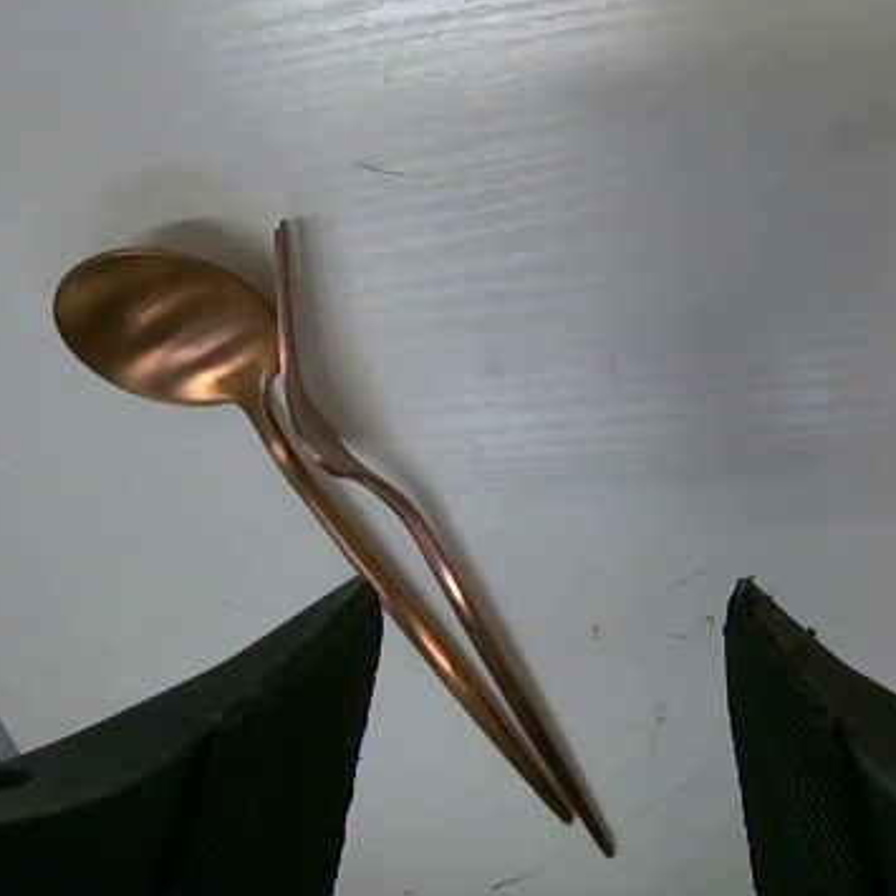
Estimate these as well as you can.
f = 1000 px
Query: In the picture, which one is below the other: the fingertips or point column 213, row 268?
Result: the fingertips
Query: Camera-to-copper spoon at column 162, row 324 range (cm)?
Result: 22.3cm
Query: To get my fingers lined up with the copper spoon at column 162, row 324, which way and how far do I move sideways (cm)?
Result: 9.0cm left
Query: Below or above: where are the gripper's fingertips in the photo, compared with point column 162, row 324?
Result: below
